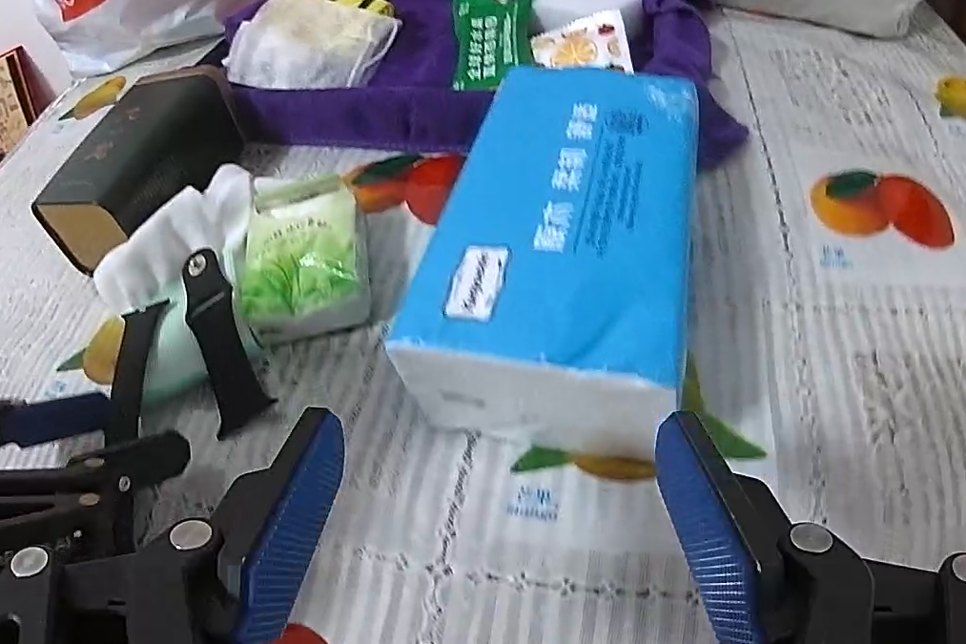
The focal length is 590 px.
### Which of the two gets the smaller horizontal pixel coordinate, the bagged mask or the blue tissue pack?
the bagged mask

### Hauling the bagged mask over to the blue tissue pack, which side of the bagged mask is the trailing side, right or left?
left

